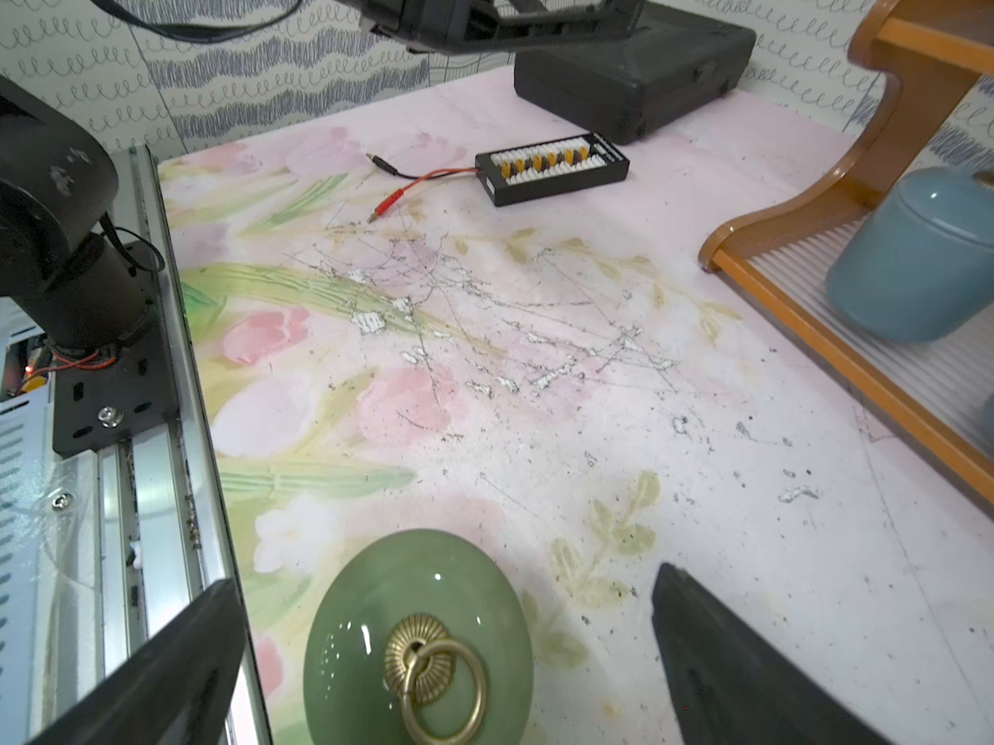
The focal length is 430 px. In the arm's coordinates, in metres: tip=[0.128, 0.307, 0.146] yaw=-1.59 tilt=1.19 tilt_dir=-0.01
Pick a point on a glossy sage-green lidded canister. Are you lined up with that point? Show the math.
Glossy sage-green lidded canister: at (418, 636)
Spot straight below the gripper: (447, 641)
Gap right in the picture ≈ -0.009 m
Gap up in the picture ≈ 0.001 m
Picture right, in the arm's axes = (cos(yaw), sin(yaw)) = (cos(-1.59), sin(-1.59)) = (-0.019, -1.000)
Picture up, in the arm's axes = (-sin(yaw), cos(yaw)) = (1.000, -0.019)
Move = gap right × picture right + gap up × picture up = -0.009 × (-0.019, -1.000) + 0.001 × (1.000, -0.019) = (0.001, 0.009) m
New position = tip + move = (0.128, 0.307) + (0.001, 0.009) = (0.129, 0.316) m
Length of the move = √(0.001² + 0.009²) = 0.009 m
Lined up (within 0.02 m)? 0.009 < 0.02, so yes
